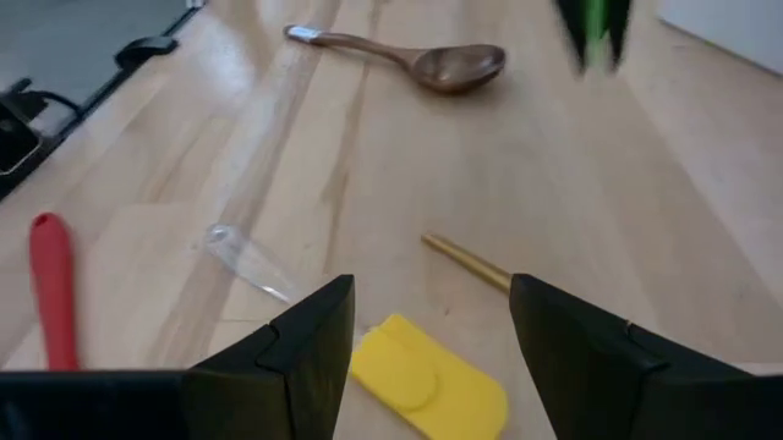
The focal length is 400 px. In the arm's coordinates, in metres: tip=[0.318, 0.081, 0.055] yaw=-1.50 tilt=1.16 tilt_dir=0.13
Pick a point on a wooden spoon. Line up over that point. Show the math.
Wooden spoon: pixel (455, 69)
Where the gripper would land: (441, 376)
Error right in the picture ≈ 0.029 m
Error up in the picture ≈ 0.213 m
Picture right, in the arm's axes = (cos(yaw), sin(yaw)) = (cos(-1.50), sin(-1.50)) = (0.071, -0.997)
Picture up, in the arm's axes = (-sin(yaw), cos(yaw)) = (0.997, 0.071)
Move = error right · picture right + error up · picture up = 0.029 · (0.071, -0.997) + 0.213 · (0.997, 0.071) = (0.214, -0.014) m
Target = tip + move = (0.318, 0.081) + (0.214, -0.014) = (0.532, 0.067) m
Distance to move = √(0.214² + (-0.014)²) = 0.214 m
Lined up before the move (within 0.02 m)? 0.214 ≥ 0.02, so no
